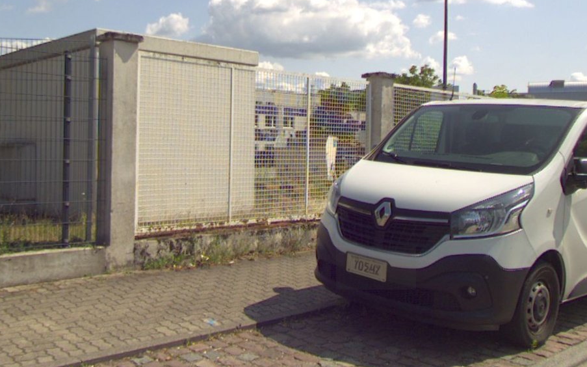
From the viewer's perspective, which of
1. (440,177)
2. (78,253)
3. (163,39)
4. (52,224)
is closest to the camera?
(440,177)

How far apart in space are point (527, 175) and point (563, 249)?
701mm

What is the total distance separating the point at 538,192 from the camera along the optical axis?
4.90m

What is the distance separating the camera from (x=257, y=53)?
10.6 metres

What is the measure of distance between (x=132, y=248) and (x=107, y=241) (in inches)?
11.3

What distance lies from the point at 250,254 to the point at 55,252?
2.51m

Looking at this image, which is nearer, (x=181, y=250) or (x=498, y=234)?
(x=498, y=234)

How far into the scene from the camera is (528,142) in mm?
6844

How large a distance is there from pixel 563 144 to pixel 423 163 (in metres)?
1.09

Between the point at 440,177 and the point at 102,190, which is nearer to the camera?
the point at 440,177

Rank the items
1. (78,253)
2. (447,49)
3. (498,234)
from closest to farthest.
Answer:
(498,234)
(78,253)
(447,49)

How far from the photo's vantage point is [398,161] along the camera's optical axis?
5.87m

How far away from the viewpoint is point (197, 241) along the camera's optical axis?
7.25 metres

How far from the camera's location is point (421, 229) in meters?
5.18

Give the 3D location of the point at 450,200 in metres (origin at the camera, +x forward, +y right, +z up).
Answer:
(4.99, 1.16, -0.12)

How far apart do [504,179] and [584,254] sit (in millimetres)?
1095

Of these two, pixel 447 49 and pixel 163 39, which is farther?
pixel 447 49

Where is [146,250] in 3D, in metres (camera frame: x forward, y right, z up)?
(6.82, -1.58, -0.69)

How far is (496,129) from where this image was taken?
23.6ft

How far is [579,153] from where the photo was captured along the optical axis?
6425 millimetres

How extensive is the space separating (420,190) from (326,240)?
3.16 ft

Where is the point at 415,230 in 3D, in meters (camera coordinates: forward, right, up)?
(5.11, 0.93, -0.35)

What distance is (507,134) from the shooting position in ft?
22.6
